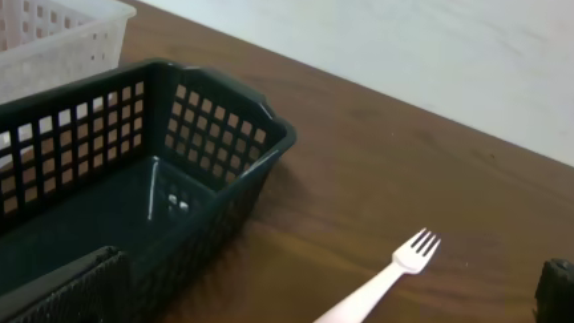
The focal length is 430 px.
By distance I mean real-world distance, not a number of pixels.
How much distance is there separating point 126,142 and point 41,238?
97mm

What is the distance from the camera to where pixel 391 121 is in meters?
0.542

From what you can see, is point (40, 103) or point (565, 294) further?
point (40, 103)

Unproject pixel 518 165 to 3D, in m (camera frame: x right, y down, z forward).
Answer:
(0.308, 0.006, 0.545)

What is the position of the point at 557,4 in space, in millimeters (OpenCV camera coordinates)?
(323, -187, 471)

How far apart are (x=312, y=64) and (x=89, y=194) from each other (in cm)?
36.3

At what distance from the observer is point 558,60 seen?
506 millimetres

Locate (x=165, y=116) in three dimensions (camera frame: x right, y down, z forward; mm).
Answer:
(-93, -36, 344)

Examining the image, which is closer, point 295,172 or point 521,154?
point 295,172

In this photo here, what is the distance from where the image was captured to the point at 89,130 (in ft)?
0.976

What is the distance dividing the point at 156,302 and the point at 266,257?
0.310 ft

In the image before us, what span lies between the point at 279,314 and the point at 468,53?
0.413m

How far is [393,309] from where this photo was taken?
0.313m

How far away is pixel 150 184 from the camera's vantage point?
1.128 feet

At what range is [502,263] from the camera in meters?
0.383

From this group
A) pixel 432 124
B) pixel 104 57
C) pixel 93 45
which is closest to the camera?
pixel 93 45

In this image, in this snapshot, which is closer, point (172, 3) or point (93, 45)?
point (93, 45)

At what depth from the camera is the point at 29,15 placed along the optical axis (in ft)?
1.297

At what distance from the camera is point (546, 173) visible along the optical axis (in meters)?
0.550

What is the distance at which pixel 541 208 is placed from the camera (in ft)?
1.575

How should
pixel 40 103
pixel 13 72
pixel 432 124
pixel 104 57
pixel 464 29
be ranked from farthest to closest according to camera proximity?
1. pixel 432 124
2. pixel 464 29
3. pixel 104 57
4. pixel 13 72
5. pixel 40 103

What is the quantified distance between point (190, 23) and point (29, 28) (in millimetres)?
235

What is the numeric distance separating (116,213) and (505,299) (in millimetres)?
311
